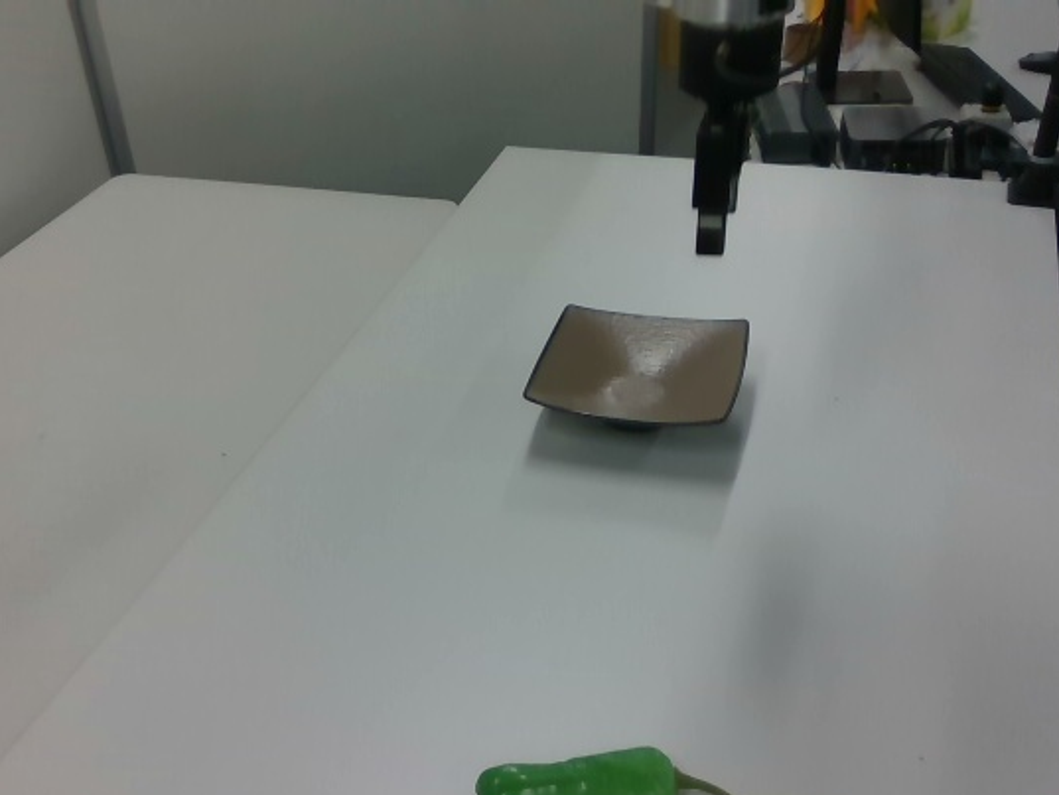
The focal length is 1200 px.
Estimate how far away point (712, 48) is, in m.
0.870
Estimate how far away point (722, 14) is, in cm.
84.9
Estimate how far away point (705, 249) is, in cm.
93.5
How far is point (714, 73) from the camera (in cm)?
87.9
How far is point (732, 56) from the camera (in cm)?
86.9
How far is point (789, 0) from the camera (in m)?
0.857
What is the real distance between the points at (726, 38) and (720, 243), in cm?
15.2
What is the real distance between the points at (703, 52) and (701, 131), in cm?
5.8
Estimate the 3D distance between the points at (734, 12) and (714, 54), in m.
0.033
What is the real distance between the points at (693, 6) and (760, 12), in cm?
4.7
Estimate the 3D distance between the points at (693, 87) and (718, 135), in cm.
5.0
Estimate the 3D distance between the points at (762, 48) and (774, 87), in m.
0.037
